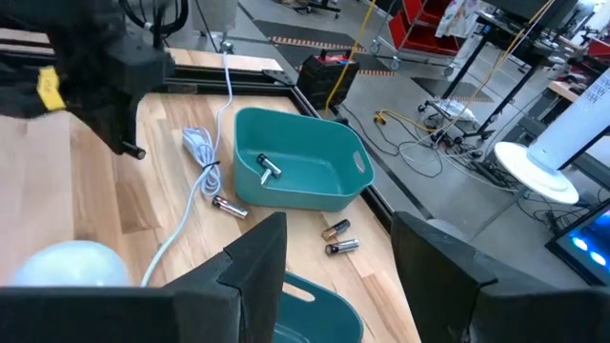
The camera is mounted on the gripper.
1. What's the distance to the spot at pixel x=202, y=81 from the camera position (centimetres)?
60.0 cm
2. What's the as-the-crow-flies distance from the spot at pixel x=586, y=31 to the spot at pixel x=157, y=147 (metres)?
4.013 m
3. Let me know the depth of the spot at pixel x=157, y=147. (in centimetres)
45.9 cm
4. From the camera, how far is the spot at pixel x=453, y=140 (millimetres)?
2985 mm
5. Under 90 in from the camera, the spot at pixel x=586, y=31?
no
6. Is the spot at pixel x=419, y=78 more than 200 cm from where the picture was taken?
yes
